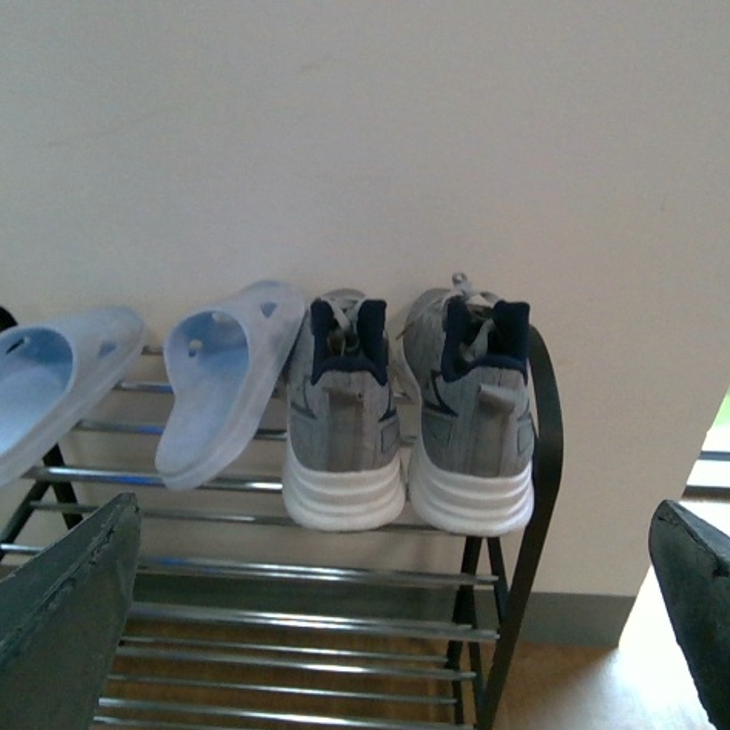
Laterally, the grey shoe seen at <343, 485> lies away from the gripper tips by 1.0 centimetres to the left.
The along-axis distance from the fingertips to the grey shoe seen at <343, 485> works out to 21.7 centimetres.
